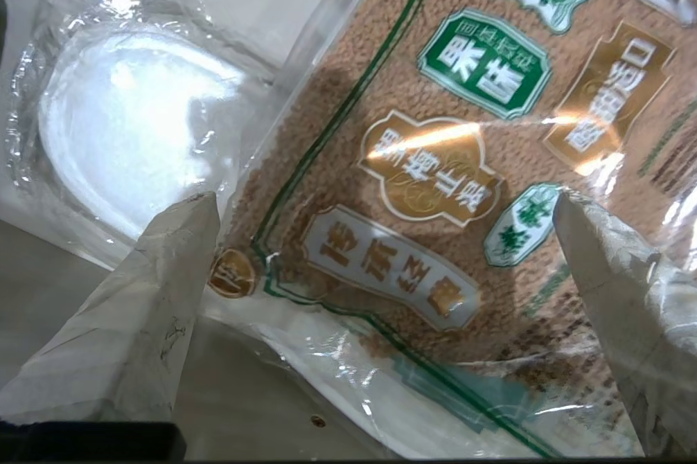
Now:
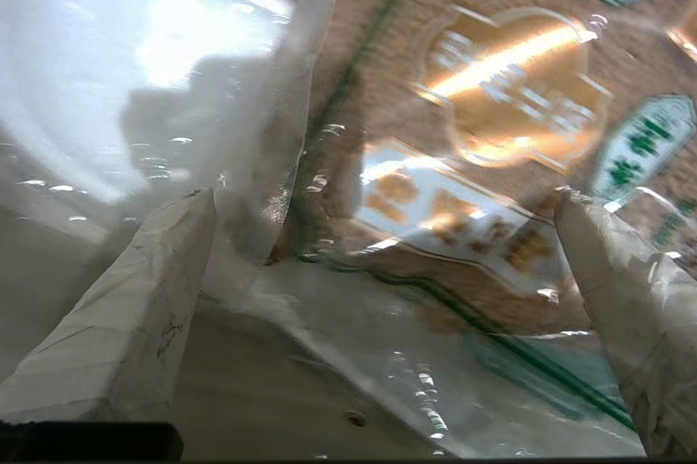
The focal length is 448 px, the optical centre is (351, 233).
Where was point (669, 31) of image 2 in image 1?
[542, 140]
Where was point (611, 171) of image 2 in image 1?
[502, 235]
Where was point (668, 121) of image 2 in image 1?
[547, 202]
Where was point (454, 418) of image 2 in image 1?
[384, 420]
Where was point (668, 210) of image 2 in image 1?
[546, 267]
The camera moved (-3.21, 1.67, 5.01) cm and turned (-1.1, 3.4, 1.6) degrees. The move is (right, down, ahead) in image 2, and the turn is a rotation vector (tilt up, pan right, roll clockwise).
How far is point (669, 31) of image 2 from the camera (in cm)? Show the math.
Same point in image 1: (542, 140)
Lens distortion: small
With the camera's turn undone = (542, 140) rotated by (1.1, -3.4, -1.6) degrees = (509, 128)
Shift in x = 509 - 669 = -160 px
Pixels from centre = 509 - 351 = 158 px
Depth = (focal length * move right - pixels from centre * move ahead) / shift = (448 * (-3.21) - 158 * 5.01) / (-160) = (-1438.08 - 791.58) / (-160) = -2229.66 / (-160) = 13.9 cm
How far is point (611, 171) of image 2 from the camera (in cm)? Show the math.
Same point in image 1: (502, 235)
Lens distortion: small
With the camera's turn undone = (502, 235) rotated by (1.1, -3.4, -1.6) degrees = (473, 223)
Shift in x = 473 - 611 = -138 px
Pixels from centre = 473 - 351 = 122 px
Depth = (focal length * move right - pixels from centre * move ahead) / shift = (448 * (-3.21) - 122 * 5.01) / (-138) = (-1438.08 - 611.22) / (-138) = -2049.3 / (-138) = 14.9 cm
